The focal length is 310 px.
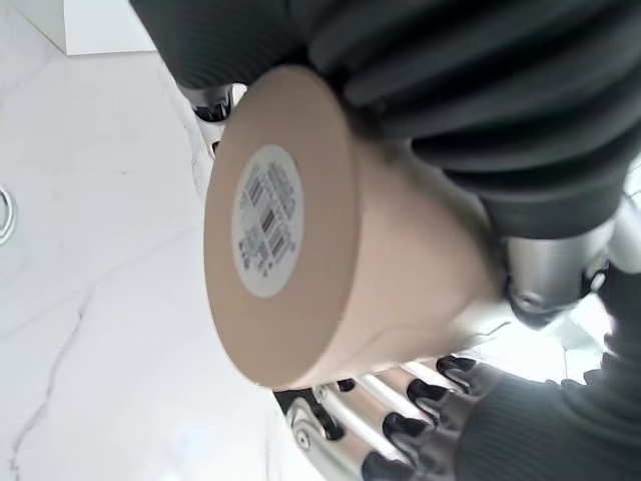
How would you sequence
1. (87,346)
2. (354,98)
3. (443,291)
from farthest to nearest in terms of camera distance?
(87,346) → (443,291) → (354,98)

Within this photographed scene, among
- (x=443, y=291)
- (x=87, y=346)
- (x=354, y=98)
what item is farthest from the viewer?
(x=87, y=346)

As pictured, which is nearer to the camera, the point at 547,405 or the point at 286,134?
the point at 286,134

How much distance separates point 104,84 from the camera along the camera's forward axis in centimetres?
56.3

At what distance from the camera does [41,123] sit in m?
0.505

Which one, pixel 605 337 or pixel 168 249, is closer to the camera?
pixel 605 337

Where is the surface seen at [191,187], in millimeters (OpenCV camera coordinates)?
(-251, -127, 578)

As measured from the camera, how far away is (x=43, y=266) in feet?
1.531

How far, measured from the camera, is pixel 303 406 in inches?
5.22

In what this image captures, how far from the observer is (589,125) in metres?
0.050

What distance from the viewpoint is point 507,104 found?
51 mm

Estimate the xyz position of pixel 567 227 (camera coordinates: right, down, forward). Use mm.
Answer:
(50, -6, 66)

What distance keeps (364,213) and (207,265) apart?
68mm

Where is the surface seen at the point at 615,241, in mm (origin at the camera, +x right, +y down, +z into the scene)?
(80, -4, 87)

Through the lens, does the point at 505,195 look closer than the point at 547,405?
Yes

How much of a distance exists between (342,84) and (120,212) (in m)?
0.591

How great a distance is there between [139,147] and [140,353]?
1.180 feet

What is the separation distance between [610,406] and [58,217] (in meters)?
0.655

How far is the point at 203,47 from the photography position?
0.238ft

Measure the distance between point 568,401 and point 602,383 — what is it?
0.011 metres

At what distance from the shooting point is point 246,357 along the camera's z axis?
87 mm

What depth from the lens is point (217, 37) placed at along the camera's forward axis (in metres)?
0.070
